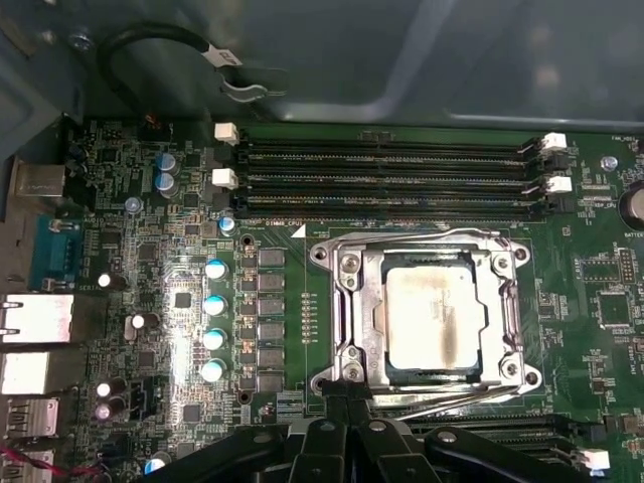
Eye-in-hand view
For the point at column 267, row 462 and the point at column 190, row 388, whose distance to the camera is larger?

point at column 190, row 388

Measured from the camera, is the point at column 288, row 445 farther than the point at column 600, row 218?

no

depth of the cpu near column 432, row 317
(Unit: cm) Round it. Digits only.

17

Given the point at column 57, row 261 and the point at column 399, row 162, return the one closer to the camera.

point at column 57, row 261

